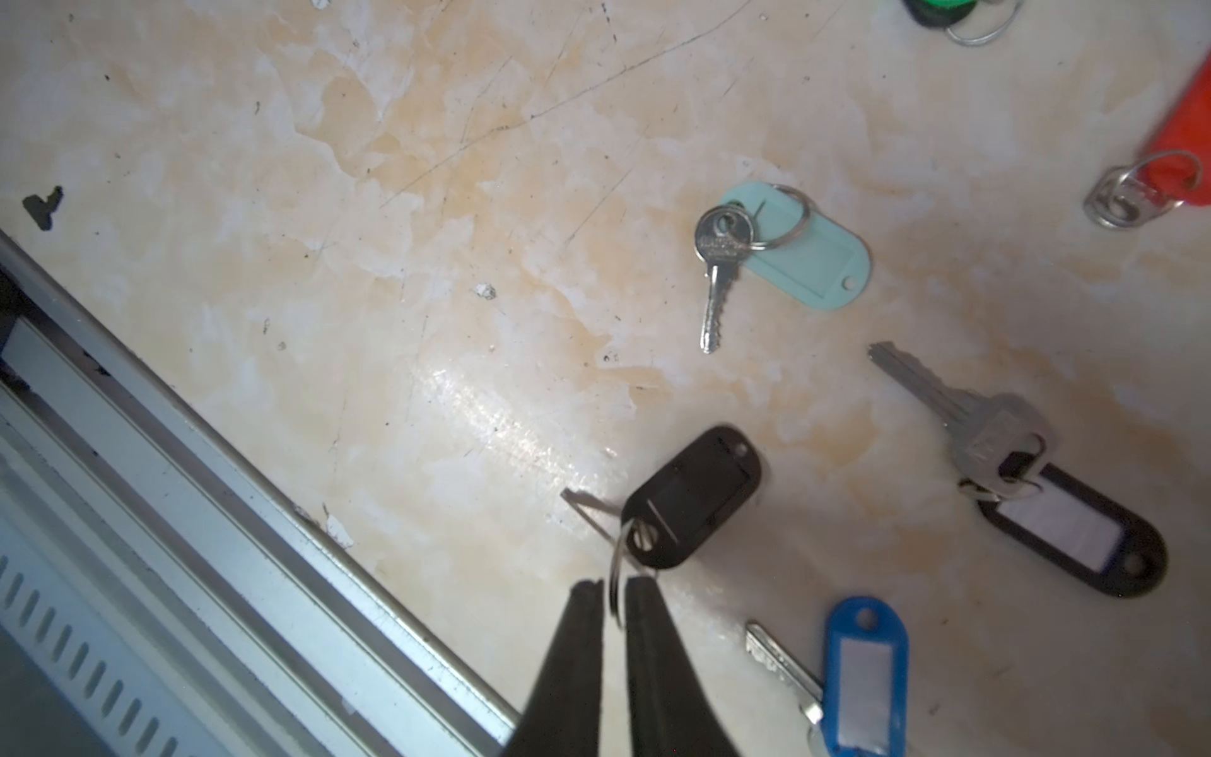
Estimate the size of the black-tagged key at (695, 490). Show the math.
Physical size ≈ 4.9 cm
Opposite edges: (631, 552), (748, 441)
Size in the image = √((748 - 631)² + (552 - 441)²) = 161 px
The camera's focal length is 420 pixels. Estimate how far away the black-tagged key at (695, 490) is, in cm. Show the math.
Depth = focal length · physical size / size in the image = 420 · 4.9 / 161 = 12.8 cm
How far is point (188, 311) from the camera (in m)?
0.170
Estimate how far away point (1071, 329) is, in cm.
11.9
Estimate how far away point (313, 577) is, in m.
0.161
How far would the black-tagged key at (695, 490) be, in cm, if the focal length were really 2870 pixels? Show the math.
Depth = focal length · physical size / size in the image = 2870 · 4.9 / 161 = 87.3 cm
